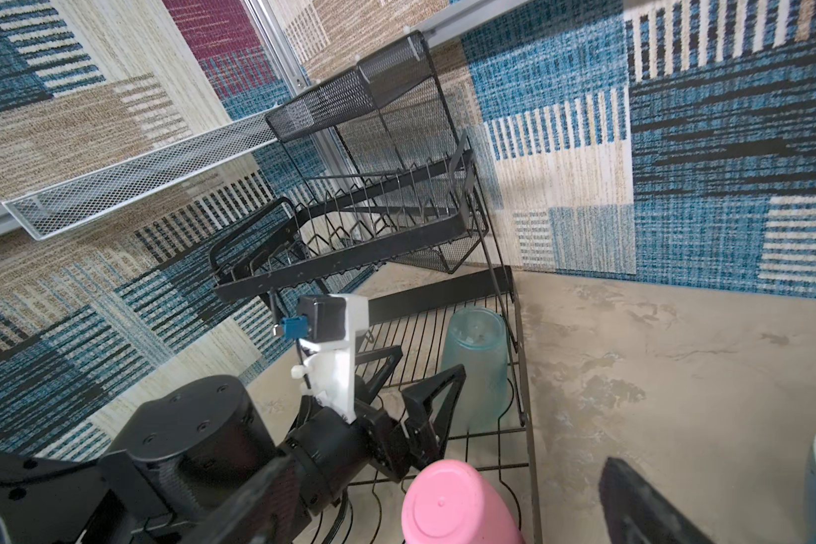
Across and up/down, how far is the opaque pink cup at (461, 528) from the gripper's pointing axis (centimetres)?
0.7 centimetres right, 13.0 centimetres down
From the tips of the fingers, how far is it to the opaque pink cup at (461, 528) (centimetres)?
14.5 centimetres
